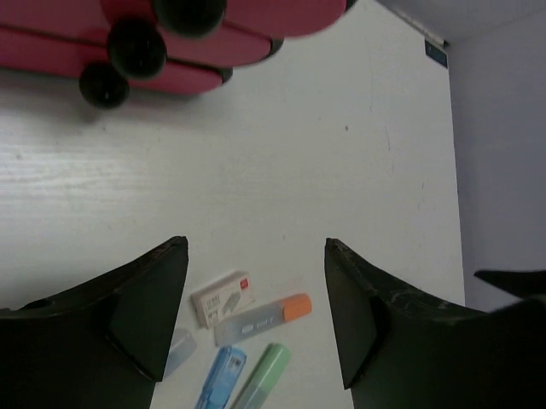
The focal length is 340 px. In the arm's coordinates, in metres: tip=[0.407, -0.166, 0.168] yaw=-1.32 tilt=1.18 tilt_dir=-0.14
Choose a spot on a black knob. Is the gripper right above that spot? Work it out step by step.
Black knob: at (137, 50)
Going straight down, the gripper lands at: (131, 248)
Offset right in the image: about -0.041 m
Offset up in the image: about 0.099 m
Image right, in the arm's axes = (cos(yaw), sin(yaw)) = (cos(-1.32), sin(-1.32)) = (0.248, -0.969)
Image up, in the arm's axes = (-sin(yaw), cos(yaw)) = (0.969, 0.248)
Move = offset right * image right + offset up * image up = -0.041 * (0.248, -0.969) + 0.099 * (0.969, 0.248) = (0.086, 0.064) m
Goal = tip + move = (0.407, -0.166) + (0.086, 0.064) = (0.493, -0.102) m
Length of the move = sqrt(0.086^2 + 0.064^2) = 0.107 m
Lined up (within 0.02 m)? 0.107 >= 0.02, so no
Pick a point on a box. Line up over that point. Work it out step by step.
Box: at (228, 296)
Going straight down, the gripper lands at: (131, 248)
Offset right in the image: about 0.082 m
Offset up in the image: about -0.041 m
Image right, in the arm's axes = (cos(yaw), sin(yaw)) = (cos(-1.32), sin(-1.32)) = (0.248, -0.969)
Image up, in the arm's axes = (-sin(yaw), cos(yaw)) = (0.969, 0.248)
Move = offset right * image right + offset up * image up = 0.082 * (0.248, -0.969) + (-0.041) * (0.969, 0.248) = (-0.019, -0.090) m
Goal = tip + move = (0.407, -0.166) + (-0.019, -0.090) = (0.388, -0.256) m
Length of the move = sqrt((-0.019)^2 + (-0.090)^2) = 0.092 m
Lined up before the move (within 0.02 m)? 0.092 >= 0.02, so no
